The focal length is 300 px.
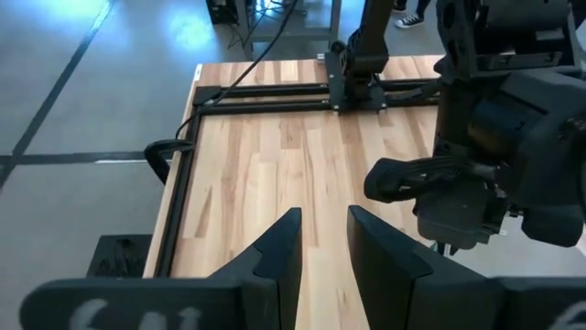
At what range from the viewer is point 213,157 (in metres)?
0.629

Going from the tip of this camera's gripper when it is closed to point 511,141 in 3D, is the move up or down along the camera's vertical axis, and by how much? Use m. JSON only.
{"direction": "up", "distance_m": 0.036}

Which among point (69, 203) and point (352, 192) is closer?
point (352, 192)

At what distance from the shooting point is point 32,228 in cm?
148.0

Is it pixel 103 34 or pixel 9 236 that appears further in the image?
pixel 103 34

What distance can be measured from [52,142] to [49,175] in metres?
0.267

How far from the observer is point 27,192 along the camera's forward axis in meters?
1.603

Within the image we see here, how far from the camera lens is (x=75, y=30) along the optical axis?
8.207 feet

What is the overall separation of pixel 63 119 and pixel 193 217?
1939mm

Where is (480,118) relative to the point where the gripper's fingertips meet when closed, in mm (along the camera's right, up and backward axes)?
(126, 55, -107)

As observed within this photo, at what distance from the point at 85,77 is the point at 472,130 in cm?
262.2

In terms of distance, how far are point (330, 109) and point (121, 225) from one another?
129.6 centimetres

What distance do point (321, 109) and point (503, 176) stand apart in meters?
0.520

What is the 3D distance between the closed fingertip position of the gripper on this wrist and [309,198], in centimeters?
45.9

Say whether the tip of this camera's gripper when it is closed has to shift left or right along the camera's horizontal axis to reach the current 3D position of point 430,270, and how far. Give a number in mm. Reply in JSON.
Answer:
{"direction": "right", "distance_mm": 17}

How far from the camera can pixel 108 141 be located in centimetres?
178.6

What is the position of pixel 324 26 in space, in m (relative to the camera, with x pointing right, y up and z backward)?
(0.202, 1.001, -2.086)

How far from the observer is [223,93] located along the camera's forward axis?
2.336 ft

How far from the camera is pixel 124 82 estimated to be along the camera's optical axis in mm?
2094

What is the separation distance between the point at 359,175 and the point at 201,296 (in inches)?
22.57

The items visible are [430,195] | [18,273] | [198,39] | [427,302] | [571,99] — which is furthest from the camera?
[198,39]

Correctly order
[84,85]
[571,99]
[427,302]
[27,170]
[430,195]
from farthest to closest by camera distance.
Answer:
1. [84,85]
2. [27,170]
3. [430,195]
4. [571,99]
5. [427,302]

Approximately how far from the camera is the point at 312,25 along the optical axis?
2.111m

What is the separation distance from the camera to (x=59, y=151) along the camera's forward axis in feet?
5.775

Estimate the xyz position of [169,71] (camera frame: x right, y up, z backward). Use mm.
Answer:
(-918, 705, -2148)

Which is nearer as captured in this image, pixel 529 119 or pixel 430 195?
pixel 529 119

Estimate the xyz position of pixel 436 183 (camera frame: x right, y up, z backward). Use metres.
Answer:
(0.122, -0.014, -0.257)
